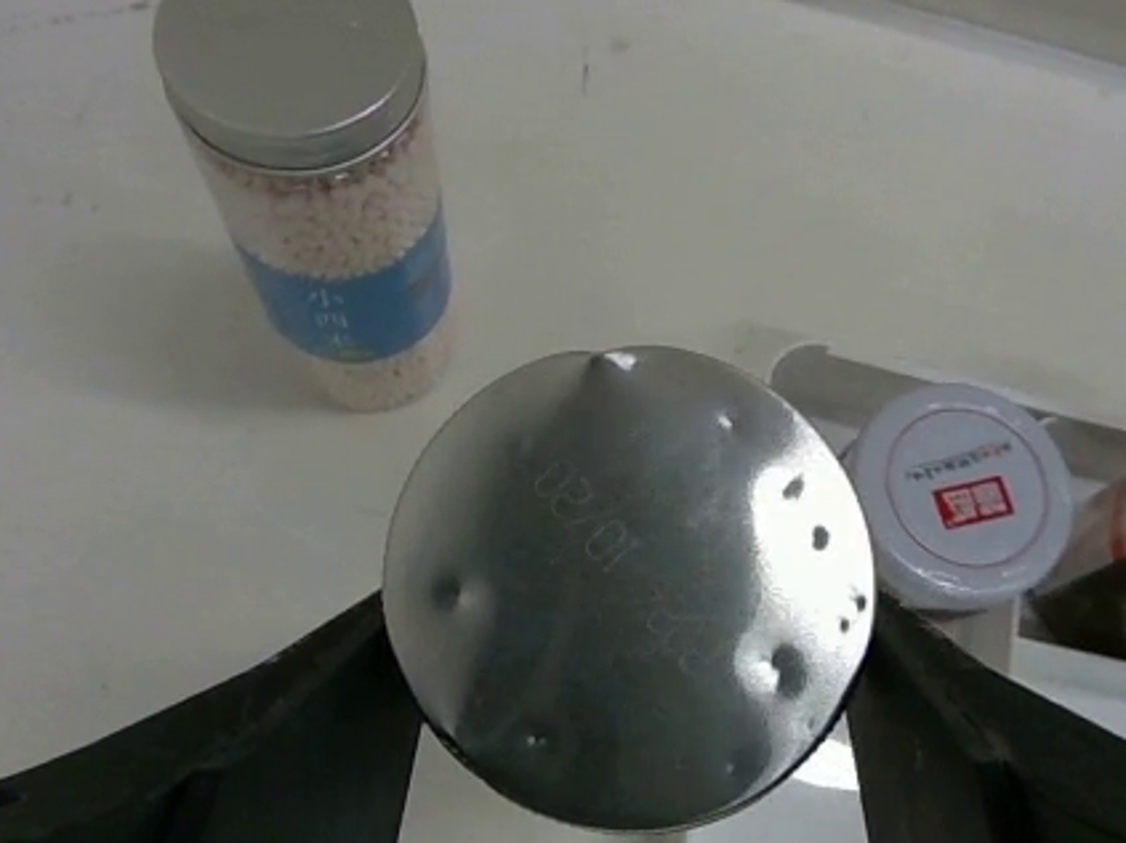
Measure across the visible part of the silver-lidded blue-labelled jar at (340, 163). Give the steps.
Physical size ≈ 5.8 cm
Edge pixels: (221, 217), (430, 123)
Size in the image = √((430 − 221)² + (217 − 123)²) = 229 px
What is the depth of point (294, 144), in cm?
22.5
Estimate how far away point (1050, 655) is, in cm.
33.2
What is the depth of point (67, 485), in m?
0.338
